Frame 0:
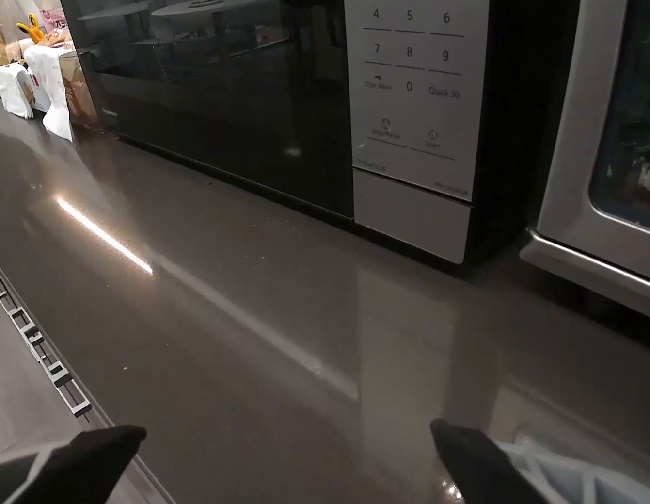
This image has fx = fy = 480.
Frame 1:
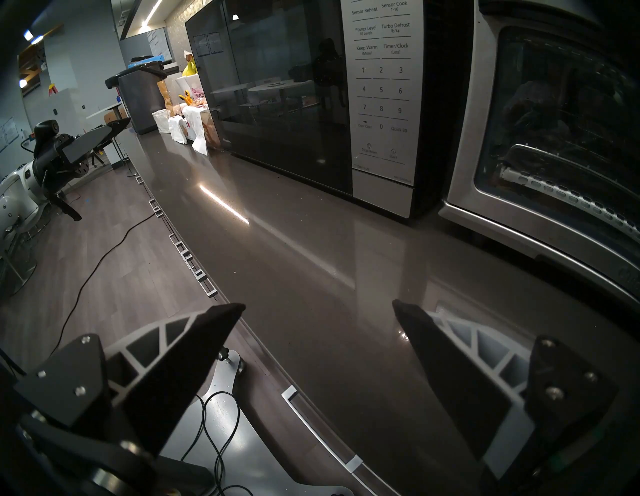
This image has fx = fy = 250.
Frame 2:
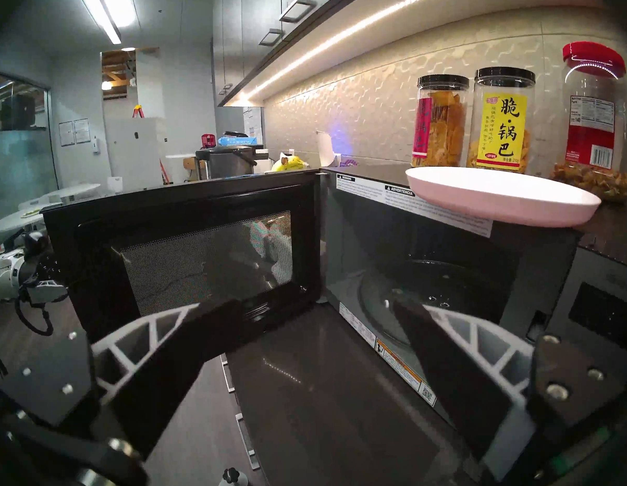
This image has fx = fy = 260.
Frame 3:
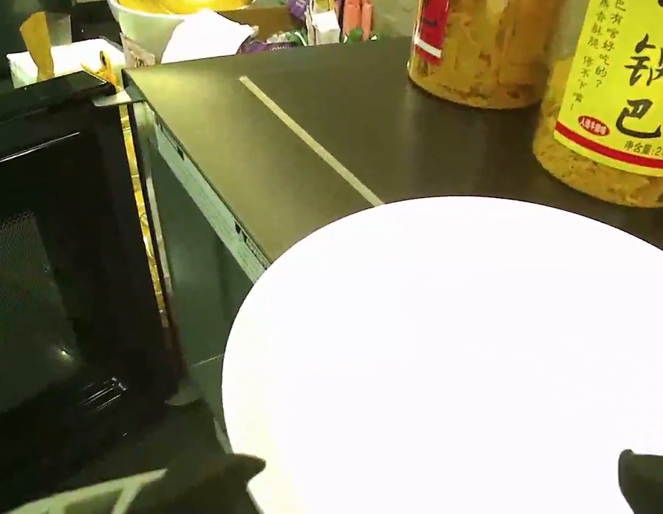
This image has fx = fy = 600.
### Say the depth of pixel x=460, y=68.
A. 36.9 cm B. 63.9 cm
A

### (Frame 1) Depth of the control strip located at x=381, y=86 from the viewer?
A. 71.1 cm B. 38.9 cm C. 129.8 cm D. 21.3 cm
D

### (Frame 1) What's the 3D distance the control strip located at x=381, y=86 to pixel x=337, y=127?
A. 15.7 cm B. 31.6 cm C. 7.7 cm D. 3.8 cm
C

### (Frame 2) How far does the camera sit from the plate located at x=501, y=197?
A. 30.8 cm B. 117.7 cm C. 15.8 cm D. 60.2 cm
C

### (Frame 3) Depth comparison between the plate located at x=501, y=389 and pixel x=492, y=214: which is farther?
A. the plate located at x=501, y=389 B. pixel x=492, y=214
B

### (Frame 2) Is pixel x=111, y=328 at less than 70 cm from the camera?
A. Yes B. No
A

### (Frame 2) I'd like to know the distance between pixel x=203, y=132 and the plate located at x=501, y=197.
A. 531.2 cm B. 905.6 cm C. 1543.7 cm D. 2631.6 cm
A

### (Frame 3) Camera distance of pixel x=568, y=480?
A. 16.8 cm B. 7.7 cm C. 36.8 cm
A

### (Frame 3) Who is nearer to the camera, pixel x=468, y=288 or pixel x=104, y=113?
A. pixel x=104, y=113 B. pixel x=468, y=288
B

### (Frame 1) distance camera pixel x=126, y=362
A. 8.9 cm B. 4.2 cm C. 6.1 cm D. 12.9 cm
C

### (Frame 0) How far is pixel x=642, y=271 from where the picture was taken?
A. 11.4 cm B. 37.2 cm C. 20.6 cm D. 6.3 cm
C

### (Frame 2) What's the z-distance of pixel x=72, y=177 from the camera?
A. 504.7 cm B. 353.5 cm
B

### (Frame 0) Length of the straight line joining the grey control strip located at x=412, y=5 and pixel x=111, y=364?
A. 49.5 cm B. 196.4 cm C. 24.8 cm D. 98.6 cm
C

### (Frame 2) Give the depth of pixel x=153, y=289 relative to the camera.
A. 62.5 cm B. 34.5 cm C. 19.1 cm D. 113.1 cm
B

